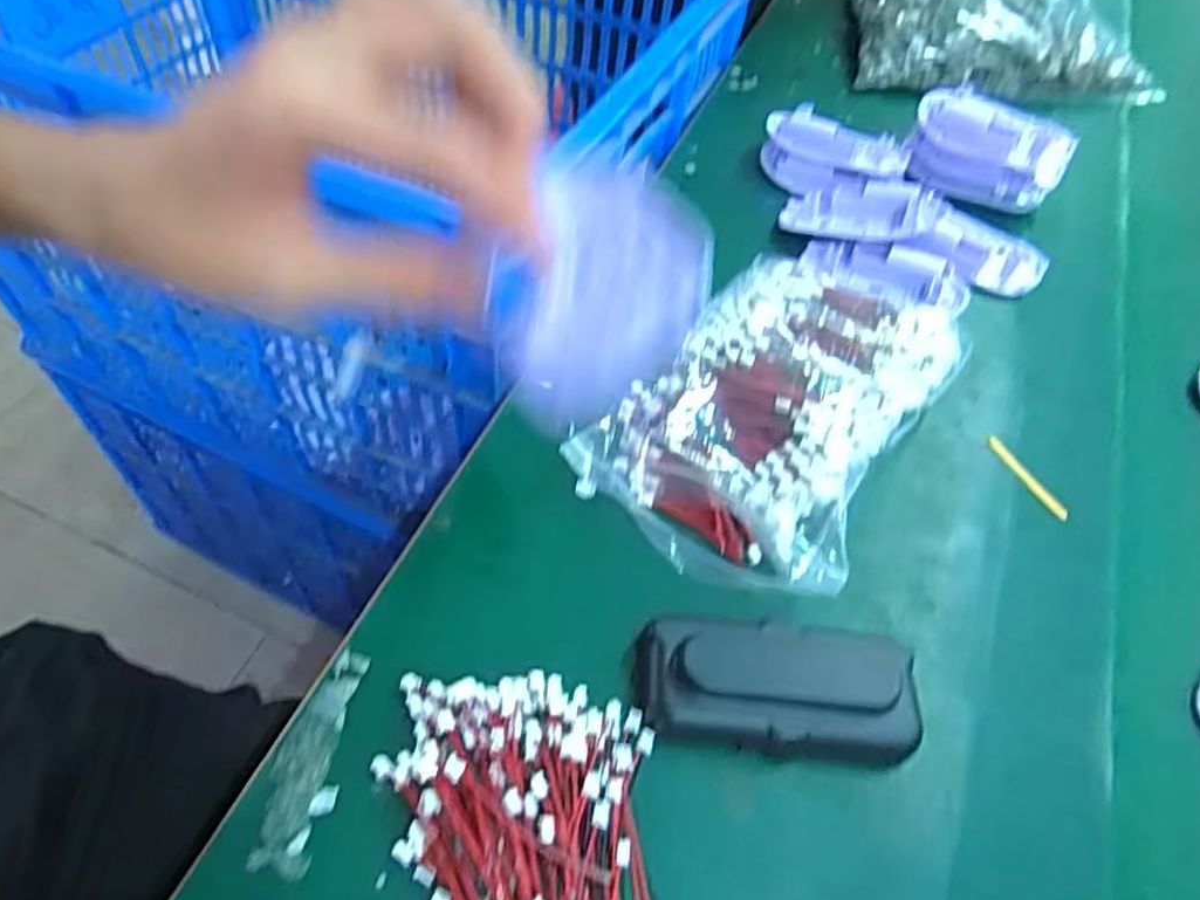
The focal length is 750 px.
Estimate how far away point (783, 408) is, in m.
0.36
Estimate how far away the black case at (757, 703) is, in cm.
30.3
